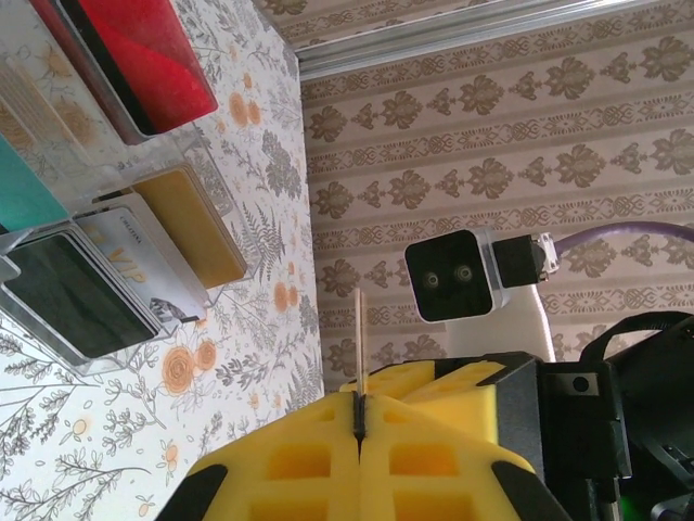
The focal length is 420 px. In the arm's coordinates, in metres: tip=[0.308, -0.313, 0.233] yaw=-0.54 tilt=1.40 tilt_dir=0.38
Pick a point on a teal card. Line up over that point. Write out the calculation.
Teal card: at (29, 205)
Where the gripper would land: left of the picture
Offset right in the picture ≈ 0.024 m
Offset up in the picture ≈ 0.104 m
Picture right, in the arm's axes = (cos(yaw), sin(yaw)) = (cos(-0.54), sin(-0.54)) = (0.858, -0.514)
Picture up, in the arm's axes = (-sin(yaw), cos(yaw)) = (0.514, 0.858)
Move = offset right * picture right + offset up * picture up = 0.024 * (0.858, -0.514) + 0.104 * (0.514, 0.858) = (0.074, 0.077) m
Target = tip + move = (0.308, -0.313) + (0.074, 0.077) = (0.382, -0.236) m
Distance to move = sqrt(0.074^2 + 0.077^2) = 0.107 m
Lined up before moving (within 0.02 m)? 0.107 >= 0.02, so no
